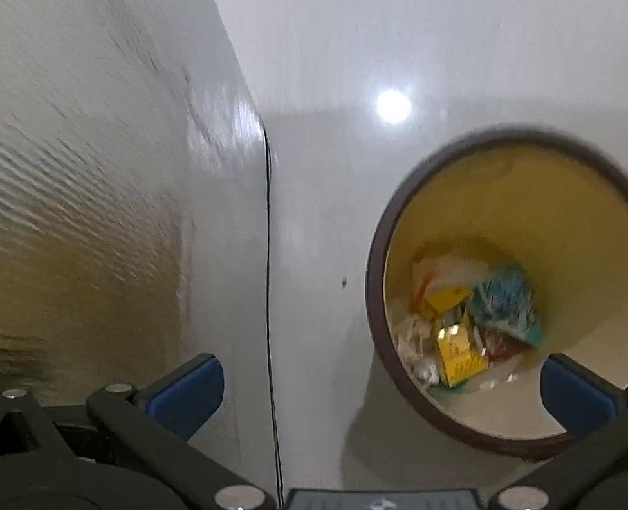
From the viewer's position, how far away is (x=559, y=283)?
19.40 inches

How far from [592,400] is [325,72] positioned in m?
0.625

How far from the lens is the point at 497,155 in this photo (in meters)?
0.362

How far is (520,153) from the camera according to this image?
35.7cm

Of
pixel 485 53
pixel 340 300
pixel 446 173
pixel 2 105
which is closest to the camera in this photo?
pixel 2 105

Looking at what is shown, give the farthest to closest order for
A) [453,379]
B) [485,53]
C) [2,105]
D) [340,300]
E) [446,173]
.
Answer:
[485,53], [340,300], [453,379], [446,173], [2,105]

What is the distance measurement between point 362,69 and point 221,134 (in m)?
0.376

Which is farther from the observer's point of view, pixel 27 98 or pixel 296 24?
pixel 296 24

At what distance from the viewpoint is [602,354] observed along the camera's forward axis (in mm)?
379

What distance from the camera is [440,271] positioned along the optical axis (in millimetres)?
554

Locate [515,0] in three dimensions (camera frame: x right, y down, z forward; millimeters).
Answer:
(316, -419, 652)

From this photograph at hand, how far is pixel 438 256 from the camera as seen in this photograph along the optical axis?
565mm

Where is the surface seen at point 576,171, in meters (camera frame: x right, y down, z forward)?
(0.217, -0.070, 0.352)

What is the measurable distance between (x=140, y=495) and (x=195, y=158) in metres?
0.232

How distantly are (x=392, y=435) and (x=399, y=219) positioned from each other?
325 mm

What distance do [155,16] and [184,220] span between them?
10.6cm

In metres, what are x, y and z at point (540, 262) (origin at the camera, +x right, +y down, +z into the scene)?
(0.266, 0.009, 0.520)

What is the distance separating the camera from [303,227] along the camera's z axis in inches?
23.83

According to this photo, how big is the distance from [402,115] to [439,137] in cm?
5.9

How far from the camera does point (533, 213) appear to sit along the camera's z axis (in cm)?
44.5

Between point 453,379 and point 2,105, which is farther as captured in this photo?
point 453,379

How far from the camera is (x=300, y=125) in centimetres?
63.3
